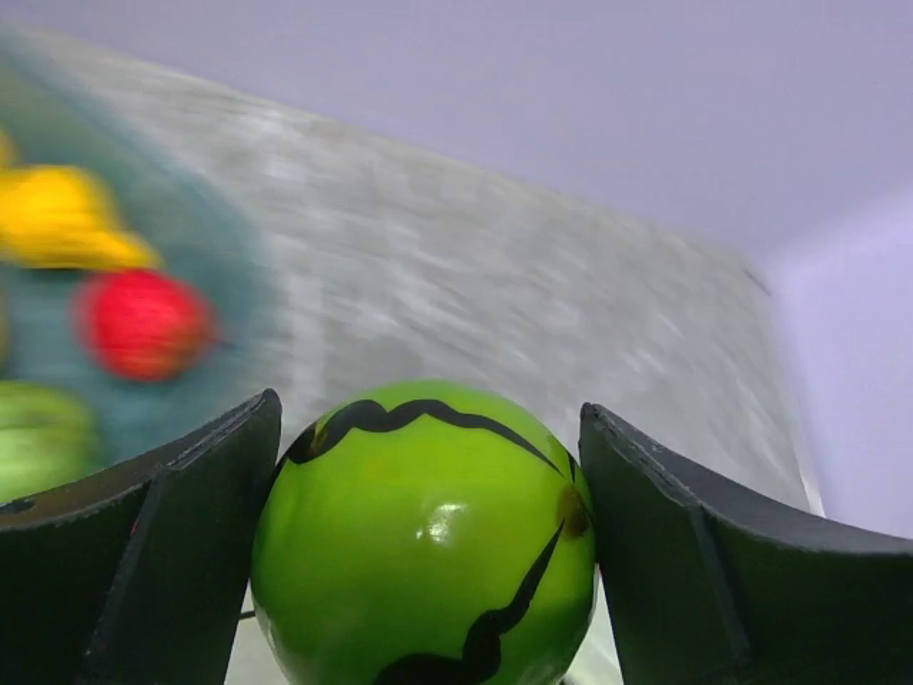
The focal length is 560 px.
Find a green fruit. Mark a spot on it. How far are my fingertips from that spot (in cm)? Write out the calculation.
Where the fingertips would meet: at (432, 412), depth ≈ 14.9 cm
Green fruit: at (425, 548), depth ≈ 10.0 cm
Forward = object depth - fingertip depth = 10.0 - 14.9 = -4.9 cm
Right of the fingertips ≈ 0.1 cm
Down from the fingertips ≈ 1.9 cm
Total distance = sqrt(forward^2 + right^2 + down^2) = sqrt((-4.9)^2 + 0.1^2 + 1.9^2) = 5.3 cm
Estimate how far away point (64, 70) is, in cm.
41.5
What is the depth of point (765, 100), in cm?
52.5
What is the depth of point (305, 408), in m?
0.417
